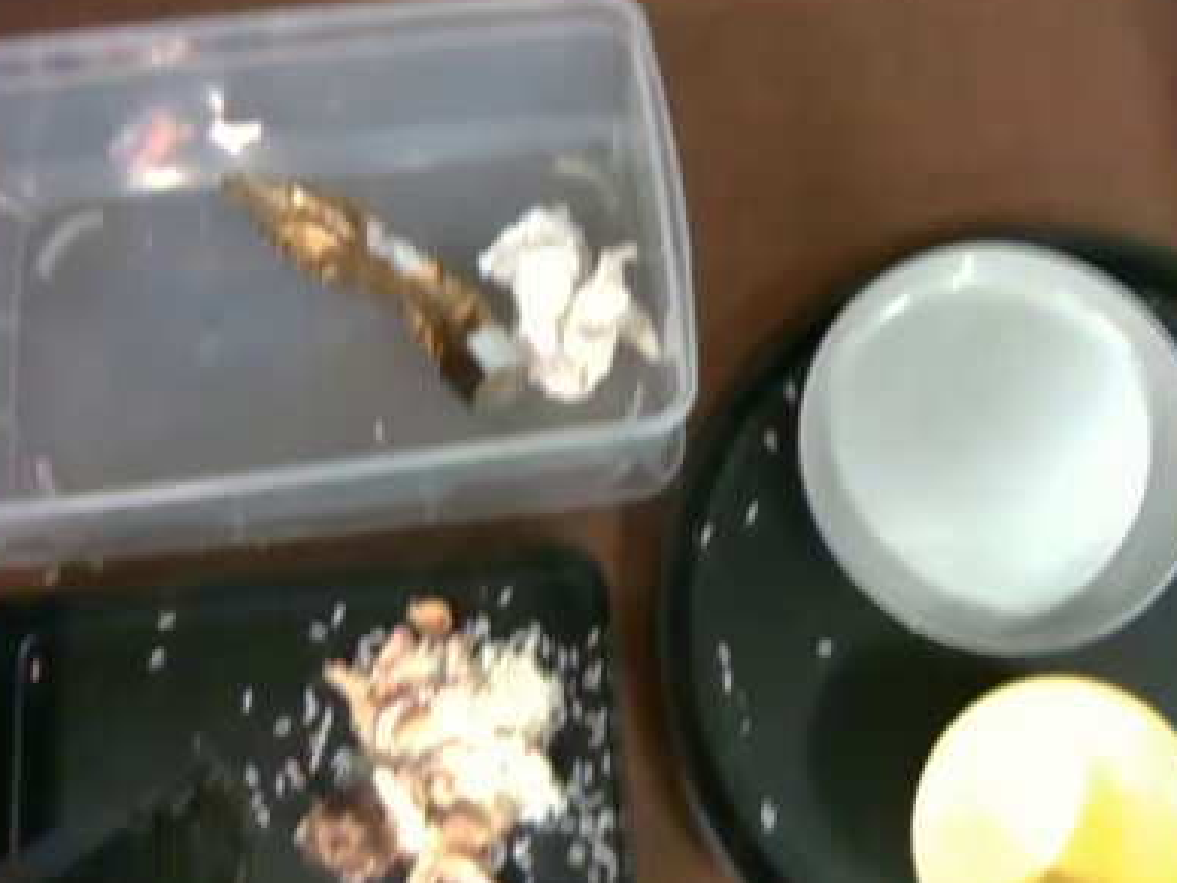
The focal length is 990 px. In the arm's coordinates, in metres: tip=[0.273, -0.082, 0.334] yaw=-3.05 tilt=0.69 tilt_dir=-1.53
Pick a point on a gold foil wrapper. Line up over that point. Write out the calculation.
Gold foil wrapper: pixel (341, 244)
Spot straight below the gripper: (699, 717)
Offset right in the image ≈ -0.166 m
Offset up in the image ≈ 0.204 m
Image right, in the arm's axes = (cos(yaw), sin(yaw)) = (cos(-3.05), sin(-3.05)) = (-0.996, -0.091)
Image up, in the arm's axes = (-sin(yaw), cos(yaw)) = (0.091, -0.996)
Move = offset right × image right + offset up × image up = -0.166 × (-0.996, -0.091) + 0.204 × (0.091, -0.996) = (0.184, -0.188) m
Target = tip + move = (0.273, -0.082) + (0.184, -0.188) = (0.457, -0.270) m
Length of the move = √(0.184² + (-0.188)²) = 0.263 m
Lined up to begin with (within 0.02 m)? 0.263 ≥ 0.02, so no
